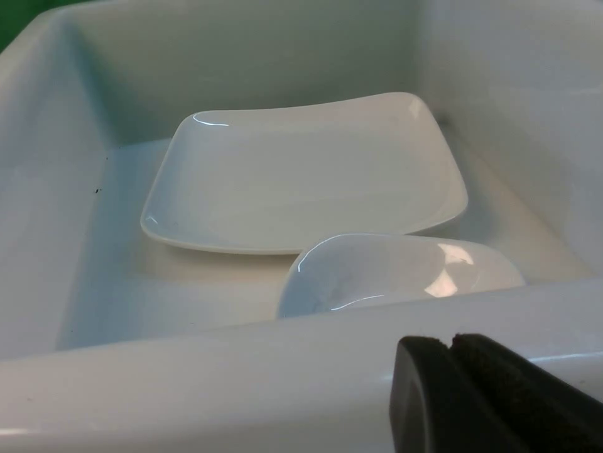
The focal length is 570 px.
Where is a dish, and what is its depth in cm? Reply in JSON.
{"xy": [395, 268], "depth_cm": 35.5}
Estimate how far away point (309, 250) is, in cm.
34.5
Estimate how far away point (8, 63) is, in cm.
39.7
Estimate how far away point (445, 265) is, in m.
0.341
